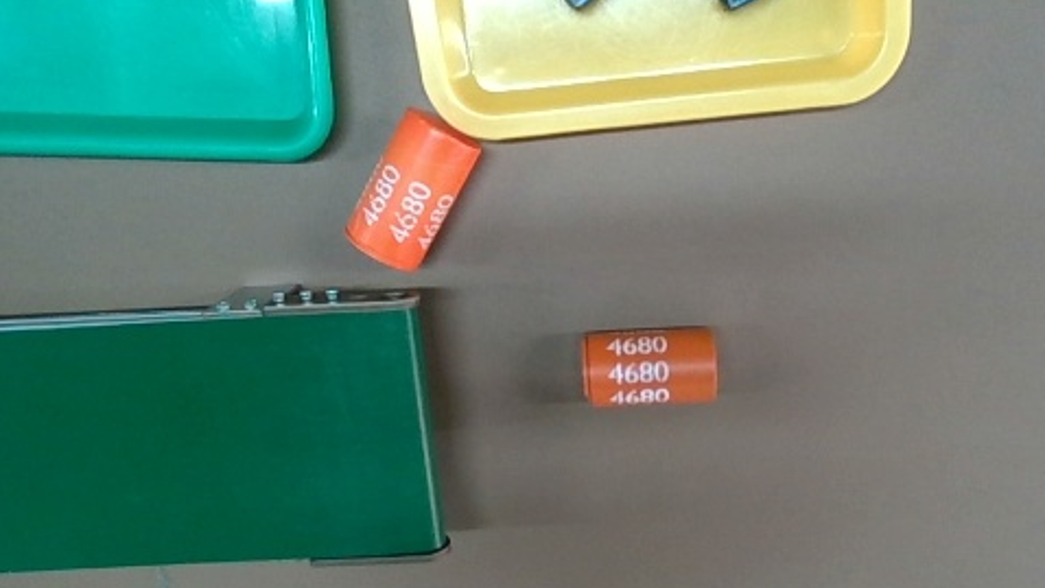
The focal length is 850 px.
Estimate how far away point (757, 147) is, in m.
0.498
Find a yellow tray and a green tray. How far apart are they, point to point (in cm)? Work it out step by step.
Yellow tray: pixel (519, 64), depth ≈ 47.9 cm
Green tray: pixel (57, 51), depth ≈ 46.7 cm
Difference across the image ≈ 25.6 cm
Depth difference = 47.9 - 46.7 = 1.2 cm
Total distance = √(difference across the image² + depth difference²) = √(25.6² + 1.2²) = 25.6 cm
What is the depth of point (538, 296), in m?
0.525
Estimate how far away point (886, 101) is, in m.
0.490
